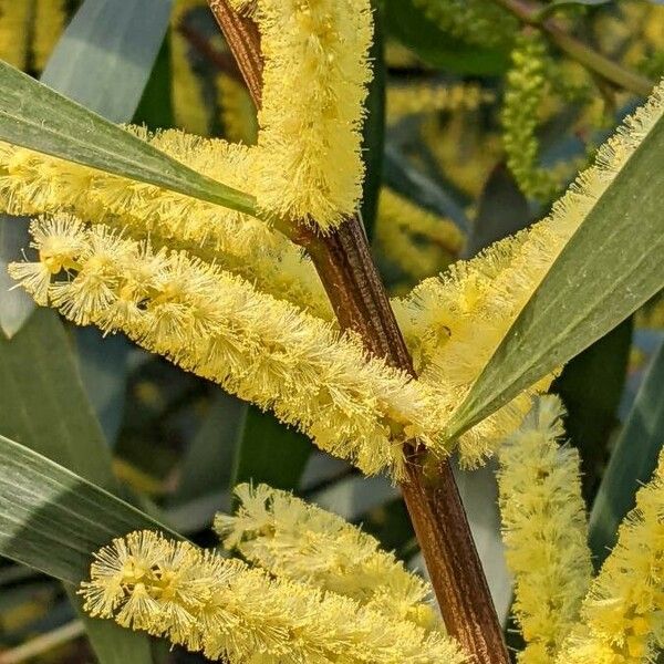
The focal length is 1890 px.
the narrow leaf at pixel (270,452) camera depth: 21.3 centimeters.
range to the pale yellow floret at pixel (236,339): 15.1 centimeters.
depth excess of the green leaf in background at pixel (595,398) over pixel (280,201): 5.7 centimeters.
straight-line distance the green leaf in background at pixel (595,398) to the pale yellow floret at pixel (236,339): 6.9 centimeters.
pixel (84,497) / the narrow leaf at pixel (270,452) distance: 4.6 centimeters.
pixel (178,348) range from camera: 15.2 centimeters.
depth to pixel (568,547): 16.8 centimeters.
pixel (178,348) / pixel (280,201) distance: 1.4 centimeters.
